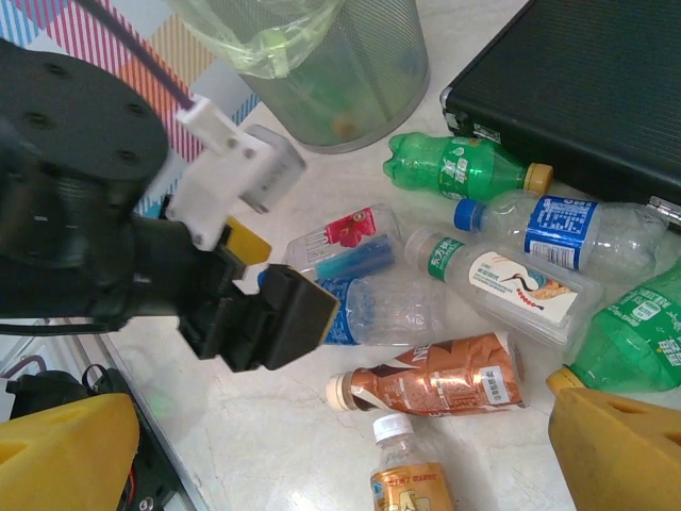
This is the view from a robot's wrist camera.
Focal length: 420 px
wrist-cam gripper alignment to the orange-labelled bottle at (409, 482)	Right 5 centimeters; down 20 centimeters.
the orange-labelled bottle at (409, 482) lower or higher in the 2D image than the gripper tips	Lower.
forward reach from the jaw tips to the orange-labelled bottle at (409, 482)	12 centimeters.
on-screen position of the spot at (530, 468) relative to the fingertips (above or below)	Below.
